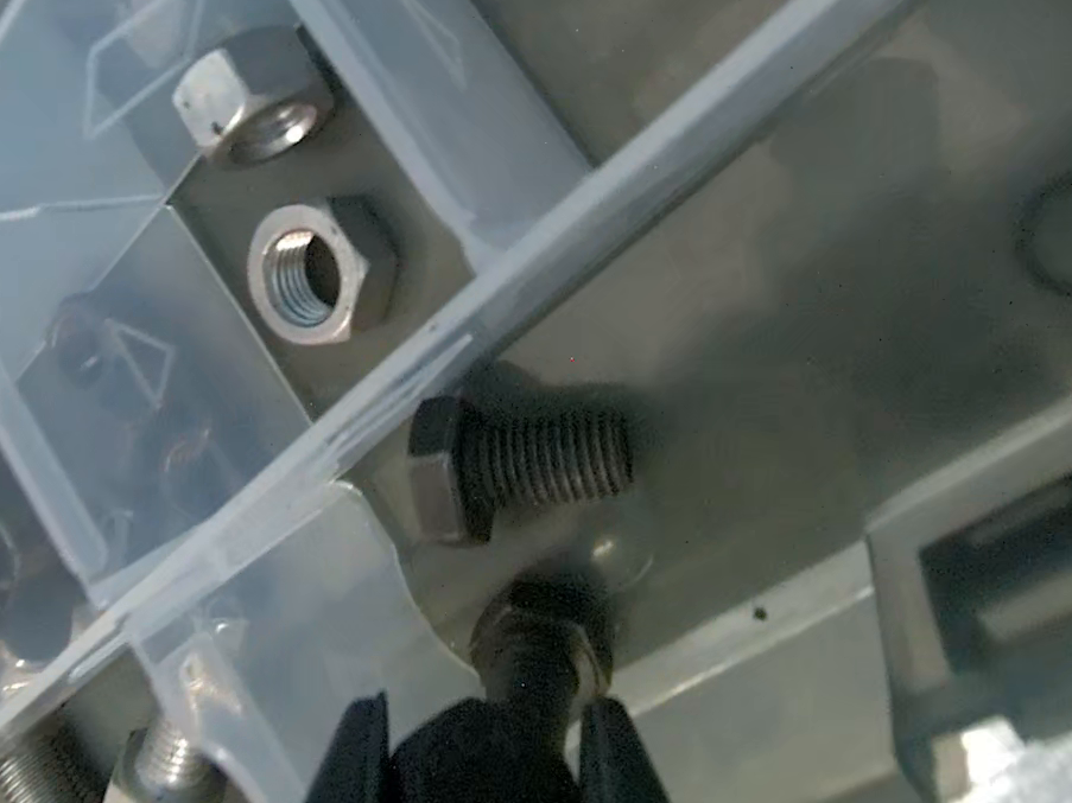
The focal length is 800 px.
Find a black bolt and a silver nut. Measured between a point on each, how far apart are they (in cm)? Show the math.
Black bolt: pixel (484, 463), depth ~ 12.5 cm
Silver nut: pixel (318, 265), depth ~ 15.2 cm
Offset across the image ~ 4.3 cm
Depth offset = 15.2 - 12.5 = 2.7 cm
Distance = sqrt(offset across the image**2 + depth offset**2) = sqrt(4.3**2 + 2.7**2) = 5.1 cm
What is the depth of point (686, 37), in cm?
12.1
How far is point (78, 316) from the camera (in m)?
0.131
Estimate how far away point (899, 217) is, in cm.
11.4
